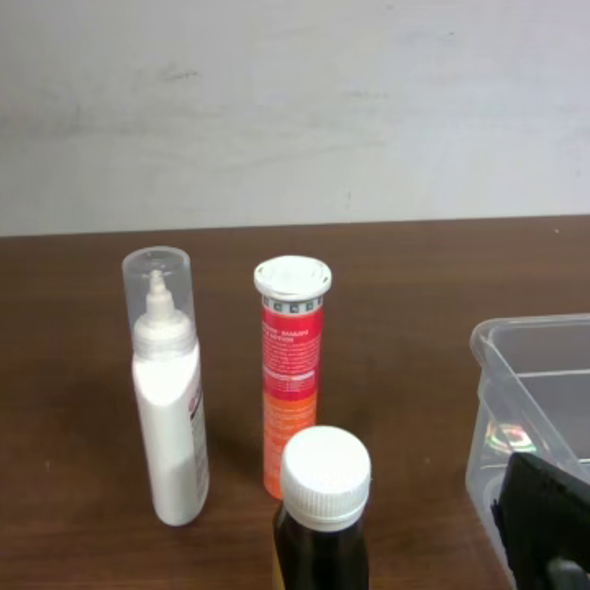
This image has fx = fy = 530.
- Want the white bottle at (167, 384) farther from the image centre? Push it from which side, right or left?
- right
- In image terms, which way, left or right, should the gripper shift to go from the dark bottle at (320, 546) over to the white bottle at (167, 384)?
- left
